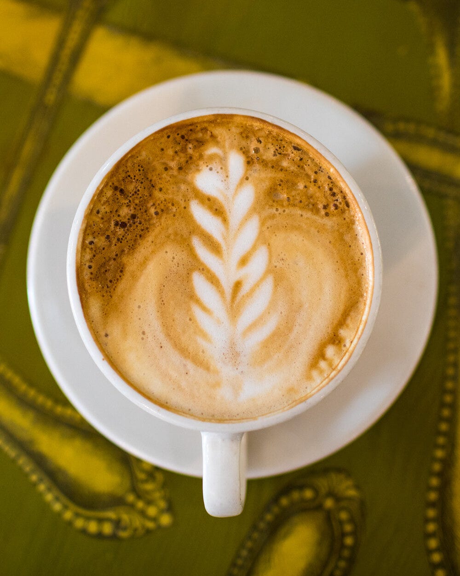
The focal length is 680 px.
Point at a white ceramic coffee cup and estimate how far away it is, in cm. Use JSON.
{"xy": [219, 433], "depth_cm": 23.3}
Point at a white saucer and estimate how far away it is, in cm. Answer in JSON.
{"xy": [395, 302], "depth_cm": 26.0}
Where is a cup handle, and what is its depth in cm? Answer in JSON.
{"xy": [224, 473], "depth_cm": 22.9}
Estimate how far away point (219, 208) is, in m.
0.244
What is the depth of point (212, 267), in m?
0.246
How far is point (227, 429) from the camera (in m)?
0.233
